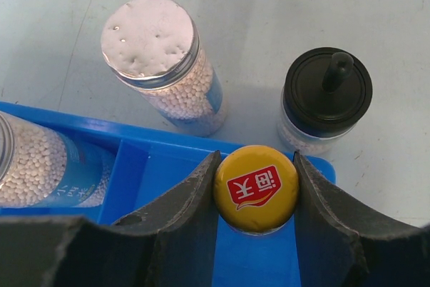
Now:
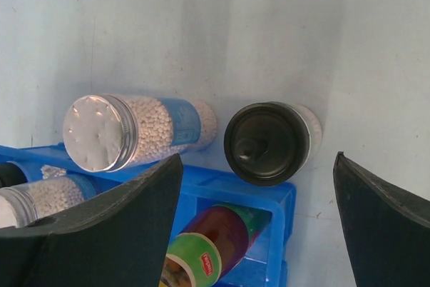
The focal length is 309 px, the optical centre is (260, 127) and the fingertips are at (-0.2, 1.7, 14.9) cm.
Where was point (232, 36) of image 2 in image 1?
[251, 29]
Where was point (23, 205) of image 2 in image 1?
[3, 129]
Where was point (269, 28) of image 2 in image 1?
[290, 27]
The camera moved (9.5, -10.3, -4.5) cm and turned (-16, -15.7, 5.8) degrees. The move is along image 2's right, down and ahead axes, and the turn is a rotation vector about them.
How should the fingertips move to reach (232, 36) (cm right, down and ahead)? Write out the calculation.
Same point in image 1: (251, 29)
Lens distortion: small
Without the rotation = (251, 29) rotated by (16, 15.7, -5.8) degrees = (326, -86)
Parallax in y = -86 - 36 = -122 px
Pixels from centre = -86 - 127 = -213 px
Depth = (focal length · move down - pixels from centre · move ahead) / parallax = (309 · (-10.3) - (-213) · (-4.5)) / (-122) = (-3182.7 - 958.5) / (-122) = -4141.2 / (-122) = 33.9 cm
Right of the camera = (x - centre x) · depth / focal length = (232 - 260) · 33.9 / 309 = -3.1 cm
Down from the camera = (y - centre y) · depth / focal length = (36 - 127) · 33.9 / 309 = -10.0 cm
From the fingertips = (right, down, depth) - fingertips = (-3.1, -10.0, 33.9) - (-0.2, 1.7, 14.9) = (-2.9, -11.7, 19.0) cm
Between the fingers? no
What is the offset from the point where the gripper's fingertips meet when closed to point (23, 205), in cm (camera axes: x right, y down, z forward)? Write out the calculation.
Same point in image 1: (3, 129)
Lens distortion: small
Without the rotation = (3, 129) rotated by (16, 15.7, -5.8) degrees = (115, 66)
Parallax in y = 66 - 205 = -139 px
Pixels from centre = 66 - 127 = -61 px
Depth = (focal length · move down - pixels from centre · move ahead) / parallax = (309 · (-10.3) - (-61) · (-4.5)) / (-139) = (-3182.7 - 274.5) / (-139) = -3457.2 / (-139) = 24.9 cm
Right of the camera ≈ -19.4 cm
Down from the camera ≈ 6.4 cm
From the fingertips = (right, down, depth) - fingertips = (-19.4, 6.4, 24.9) - (-0.2, 1.7, 14.9) = (-19.2, 4.7, 10.0) cm
Between the fingers? no
